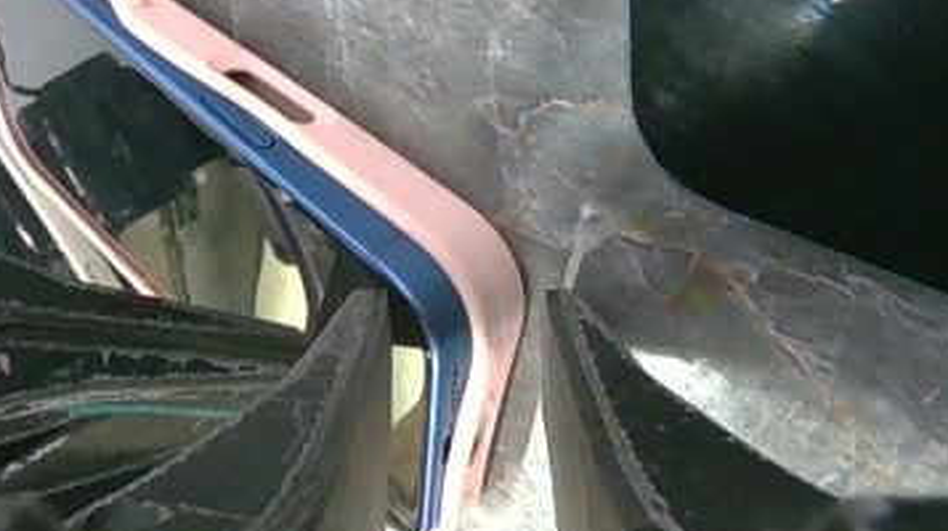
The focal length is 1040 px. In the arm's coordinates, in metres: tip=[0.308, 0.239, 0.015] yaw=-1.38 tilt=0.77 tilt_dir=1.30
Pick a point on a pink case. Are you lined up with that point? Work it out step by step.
Pink case: pixel (391, 187)
Where the gripper would land if lowered straight down: (475, 314)
Offset right in the picture ~ -0.020 m
Offset up in the picture ~ 0.011 m
Picture right, in the arm's axes = (cos(yaw), sin(yaw)) = (cos(-1.38), sin(-1.38)) = (0.190, -0.982)
Picture up, in the arm's axes = (-sin(yaw), cos(yaw)) = (0.982, 0.190)
Move = offset right * picture right + offset up * picture up = -0.020 * (0.190, -0.982) + 0.011 * (0.982, 0.190) = (0.007, 0.022) m
New position = tip + move = (0.308, 0.239) + (0.007, 0.022) = (0.315, 0.261) m
Length of the move = sqrt(0.007**2 + 0.022**2) = 0.023 m
Lined up (within 0.02 m)? 0.023 >= 0.02, so no
